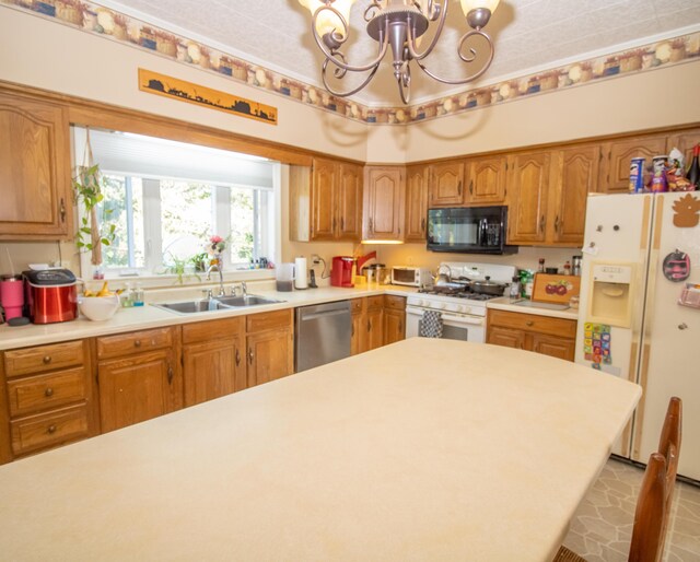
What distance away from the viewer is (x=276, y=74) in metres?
3.24

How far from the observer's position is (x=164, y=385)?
2398 mm

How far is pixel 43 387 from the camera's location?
1959 mm

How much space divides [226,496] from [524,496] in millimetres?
599

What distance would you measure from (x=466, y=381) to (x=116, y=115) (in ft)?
8.37

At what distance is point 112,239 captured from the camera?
8.84ft

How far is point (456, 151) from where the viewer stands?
3.69 meters

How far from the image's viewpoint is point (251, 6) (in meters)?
2.36

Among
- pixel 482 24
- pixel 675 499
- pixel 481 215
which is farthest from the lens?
pixel 481 215

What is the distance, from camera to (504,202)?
3422 millimetres

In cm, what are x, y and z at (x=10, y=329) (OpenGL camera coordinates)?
(-175, -25, -202)

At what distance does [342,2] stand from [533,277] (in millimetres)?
2793

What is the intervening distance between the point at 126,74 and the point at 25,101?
58cm

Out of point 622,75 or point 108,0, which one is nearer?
point 108,0

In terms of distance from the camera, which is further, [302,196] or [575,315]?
[302,196]

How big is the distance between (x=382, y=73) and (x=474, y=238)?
162 centimetres

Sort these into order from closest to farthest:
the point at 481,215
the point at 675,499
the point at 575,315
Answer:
the point at 675,499 < the point at 575,315 < the point at 481,215

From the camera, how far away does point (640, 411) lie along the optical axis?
2.42m

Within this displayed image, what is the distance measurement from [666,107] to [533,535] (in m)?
3.14

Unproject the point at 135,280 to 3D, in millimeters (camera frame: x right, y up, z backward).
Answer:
(-1554, 4, -2834)

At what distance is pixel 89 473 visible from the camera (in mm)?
837

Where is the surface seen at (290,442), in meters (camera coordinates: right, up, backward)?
(-0.15, -0.41, -0.99)
